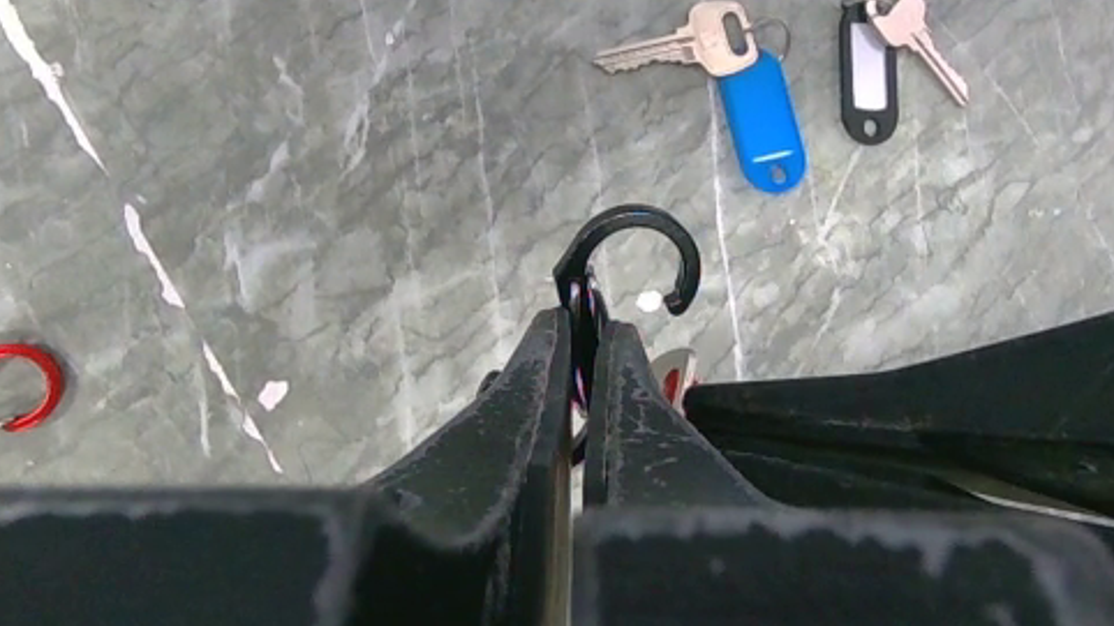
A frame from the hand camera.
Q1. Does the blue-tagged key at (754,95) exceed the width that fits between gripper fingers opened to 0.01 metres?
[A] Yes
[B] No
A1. A

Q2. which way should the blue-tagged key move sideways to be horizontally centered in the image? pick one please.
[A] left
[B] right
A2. A

